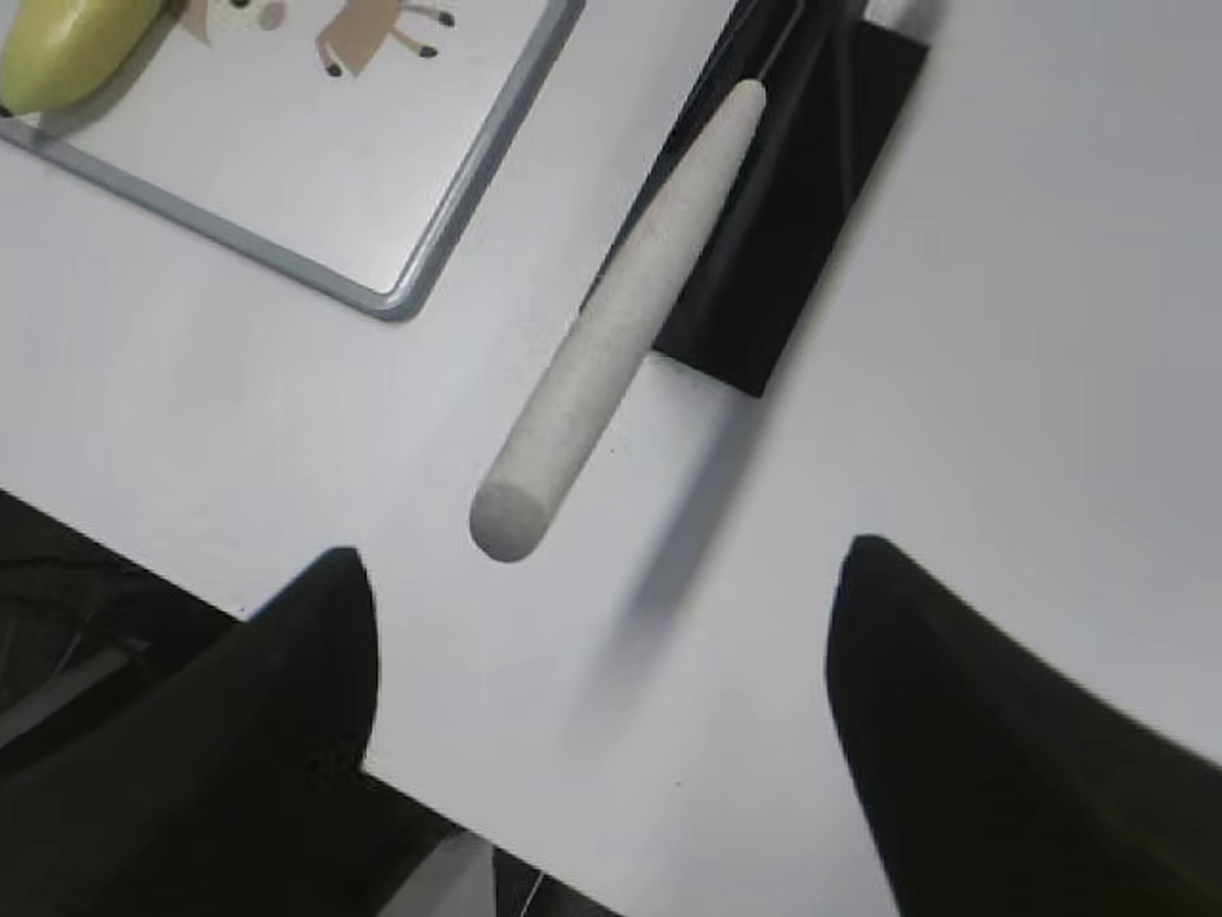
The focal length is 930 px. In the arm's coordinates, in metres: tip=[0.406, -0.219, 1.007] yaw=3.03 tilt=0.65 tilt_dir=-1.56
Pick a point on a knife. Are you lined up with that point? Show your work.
Knife: at (615, 325)
Where the gripper would land if lowered straight down: (653, 628)
Error right in the picture ≈ -0.003 m
Error up in the picture ≈ 0.065 m
Picture right, in the arm's axes = (cos(yaw), sin(yaw)) = (cos(3.03), sin(3.03)) = (-0.994, 0.111)
Picture up, in the arm's axes = (-sin(yaw), cos(yaw)) = (-0.111, -0.994)
Move = error right × picture right + error up × picture up = -0.003 × (-0.994, 0.111) + 0.065 × (-0.111, -0.994) = (-0.004, -0.065) m
New position = tip + move = (0.406, -0.219) + (-0.004, -0.065) = (0.402, -0.284) m
Length of the move = √((-0.004)² + (-0.065)²) = 0.065 m
Lined up (within 0.02 m)? 0.065 ≥ 0.02, so no
